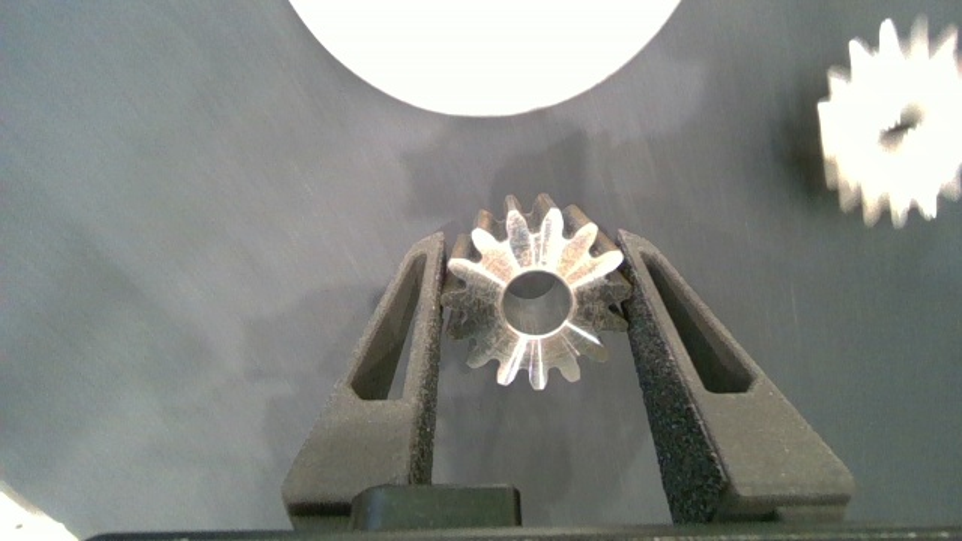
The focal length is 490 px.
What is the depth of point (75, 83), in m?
0.166
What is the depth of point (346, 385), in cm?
7.7
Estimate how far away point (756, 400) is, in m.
0.073
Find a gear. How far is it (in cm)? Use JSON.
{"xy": [505, 290], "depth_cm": 10.9}
